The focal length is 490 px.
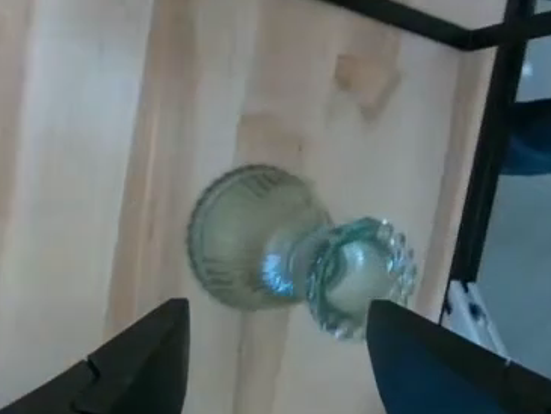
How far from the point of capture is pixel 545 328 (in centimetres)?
157.3

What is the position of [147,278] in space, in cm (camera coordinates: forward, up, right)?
(21.6, -3.2, -5.8)

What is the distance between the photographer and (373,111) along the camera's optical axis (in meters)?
0.26

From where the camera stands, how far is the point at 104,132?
0.20 metres

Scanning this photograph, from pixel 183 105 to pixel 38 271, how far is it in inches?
3.70

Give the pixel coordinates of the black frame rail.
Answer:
(491,154)

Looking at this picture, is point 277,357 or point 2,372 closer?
point 2,372

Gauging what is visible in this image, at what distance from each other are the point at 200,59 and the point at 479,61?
0.16 meters

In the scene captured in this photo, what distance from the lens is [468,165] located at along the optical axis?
0.28 m

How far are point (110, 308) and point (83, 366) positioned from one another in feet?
0.49

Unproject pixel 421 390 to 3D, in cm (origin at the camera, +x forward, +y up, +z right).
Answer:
(8.2, -3.1, 2.4)

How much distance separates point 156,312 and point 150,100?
0.13 meters

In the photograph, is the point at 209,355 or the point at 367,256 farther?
the point at 209,355

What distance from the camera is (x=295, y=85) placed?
0.23 metres

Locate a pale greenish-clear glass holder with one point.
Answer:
(296, 253)

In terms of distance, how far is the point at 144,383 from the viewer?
69mm

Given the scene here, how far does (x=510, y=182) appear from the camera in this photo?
1.44 meters

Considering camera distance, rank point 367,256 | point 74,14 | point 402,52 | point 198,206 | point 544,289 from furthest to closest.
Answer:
point 544,289, point 402,52, point 198,206, point 74,14, point 367,256

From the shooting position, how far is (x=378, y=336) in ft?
0.33
